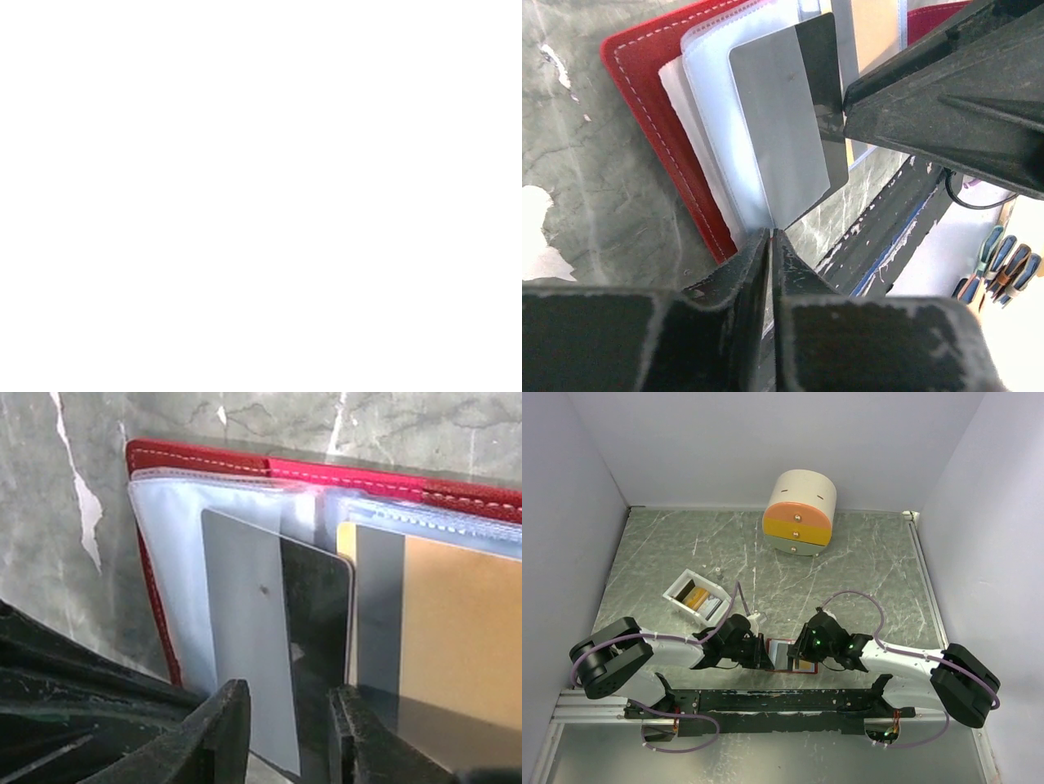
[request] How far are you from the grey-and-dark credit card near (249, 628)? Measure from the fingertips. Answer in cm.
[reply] 2.8
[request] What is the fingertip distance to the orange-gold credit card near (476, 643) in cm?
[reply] 4.9
